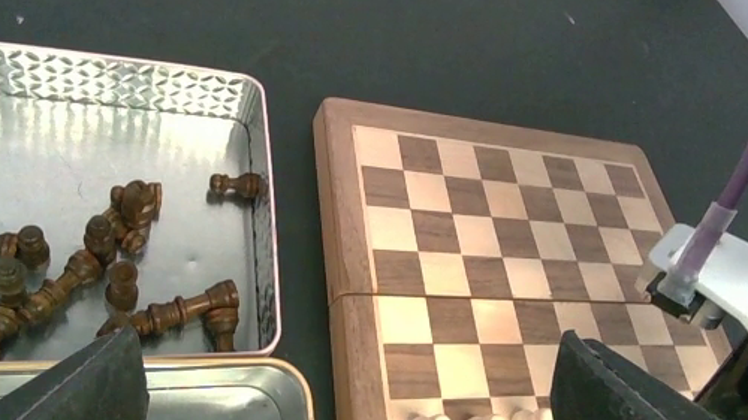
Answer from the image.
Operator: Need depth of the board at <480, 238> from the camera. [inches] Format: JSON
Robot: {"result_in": 15.1}
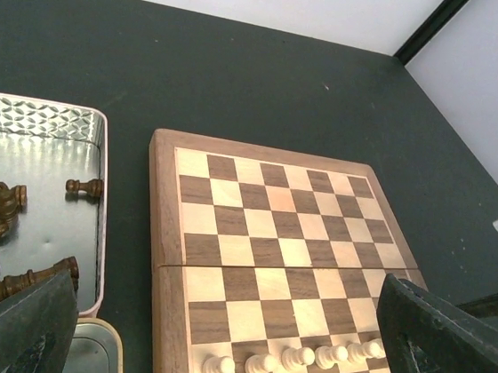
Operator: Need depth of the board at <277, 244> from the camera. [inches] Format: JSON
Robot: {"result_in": 12.7}
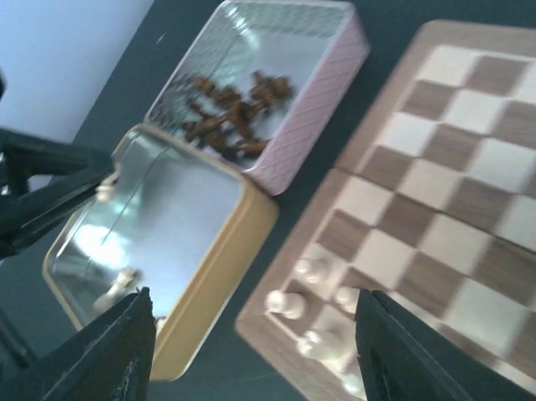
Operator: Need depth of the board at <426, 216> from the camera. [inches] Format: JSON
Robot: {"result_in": 9.0}
